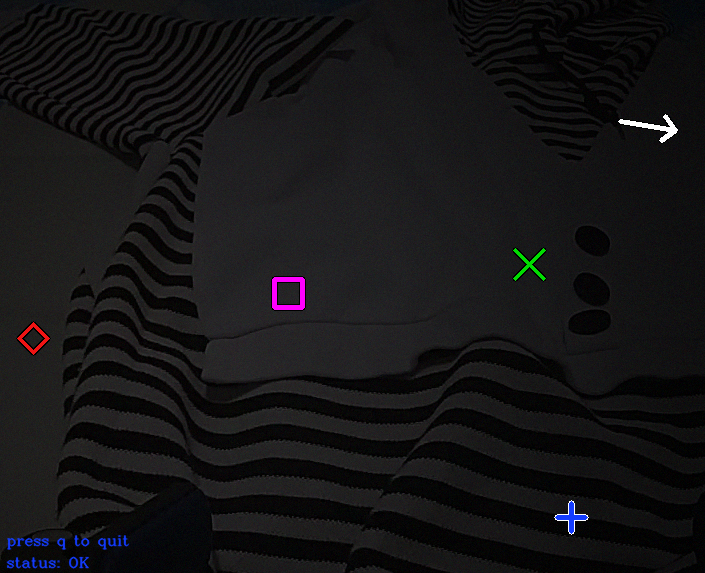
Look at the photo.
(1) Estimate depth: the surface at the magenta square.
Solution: around 355 mm
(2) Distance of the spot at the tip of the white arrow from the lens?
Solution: around 508 mm
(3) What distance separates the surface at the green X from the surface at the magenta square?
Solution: around 135 mm
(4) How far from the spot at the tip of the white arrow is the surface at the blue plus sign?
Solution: around 350 mm
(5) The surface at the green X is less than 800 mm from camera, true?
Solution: yes
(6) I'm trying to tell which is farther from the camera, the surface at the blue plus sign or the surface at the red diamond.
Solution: the surface at the red diamond
